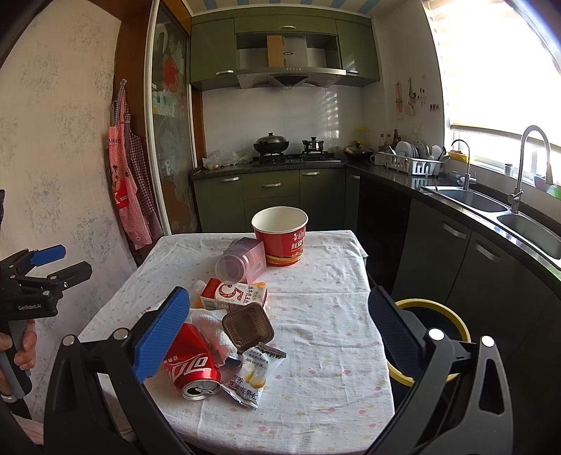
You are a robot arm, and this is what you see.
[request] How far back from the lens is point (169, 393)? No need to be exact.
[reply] about 0.2 m
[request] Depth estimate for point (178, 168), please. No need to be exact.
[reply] about 1.4 m
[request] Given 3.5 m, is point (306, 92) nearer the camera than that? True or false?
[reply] true
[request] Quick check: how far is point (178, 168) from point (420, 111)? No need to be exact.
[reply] about 1.9 m
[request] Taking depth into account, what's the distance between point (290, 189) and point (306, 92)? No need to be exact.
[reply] about 1.1 m
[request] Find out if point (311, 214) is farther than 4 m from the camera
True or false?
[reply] false
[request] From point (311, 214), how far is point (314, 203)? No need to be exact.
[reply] about 0.1 m
